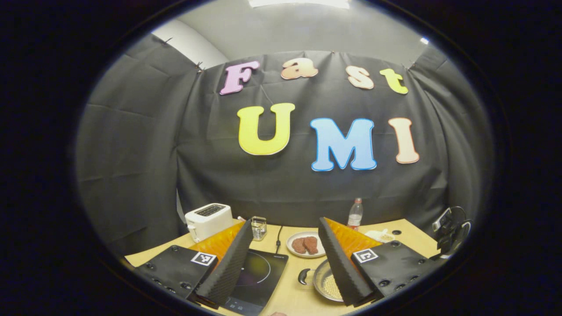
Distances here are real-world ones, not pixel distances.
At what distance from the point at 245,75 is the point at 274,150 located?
0.707 m

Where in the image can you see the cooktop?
[259,274]

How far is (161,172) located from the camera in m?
0.694

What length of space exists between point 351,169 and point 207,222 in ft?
2.472

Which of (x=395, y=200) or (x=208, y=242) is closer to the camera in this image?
(x=208, y=242)

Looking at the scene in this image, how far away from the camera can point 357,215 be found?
52.2cm

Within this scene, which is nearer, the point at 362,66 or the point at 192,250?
the point at 192,250

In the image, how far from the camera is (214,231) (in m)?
0.490

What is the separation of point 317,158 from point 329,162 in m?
0.071

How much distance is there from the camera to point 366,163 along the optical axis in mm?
663

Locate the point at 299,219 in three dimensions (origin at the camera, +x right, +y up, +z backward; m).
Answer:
(0.104, -0.380, -0.740)

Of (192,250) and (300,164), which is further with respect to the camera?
(300,164)

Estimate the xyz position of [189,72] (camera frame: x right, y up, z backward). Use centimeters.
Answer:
(-87.7, 96.2, -85.4)

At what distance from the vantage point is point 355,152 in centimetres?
68.3

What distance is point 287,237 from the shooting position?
0.609 m

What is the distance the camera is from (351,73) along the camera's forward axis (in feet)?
2.296

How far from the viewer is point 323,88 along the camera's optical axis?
731 millimetres

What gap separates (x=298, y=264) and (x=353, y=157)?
643mm
